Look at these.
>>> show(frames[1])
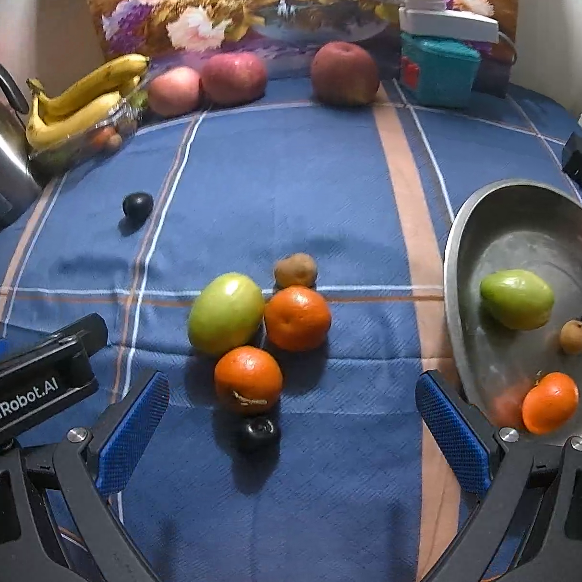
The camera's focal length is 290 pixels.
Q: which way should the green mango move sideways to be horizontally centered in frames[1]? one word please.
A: left
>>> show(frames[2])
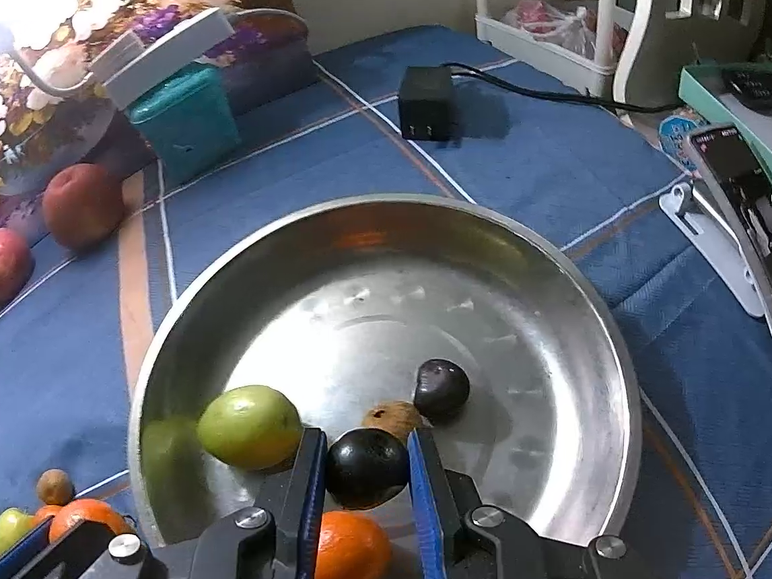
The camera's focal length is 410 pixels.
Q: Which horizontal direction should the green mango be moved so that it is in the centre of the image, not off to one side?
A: right
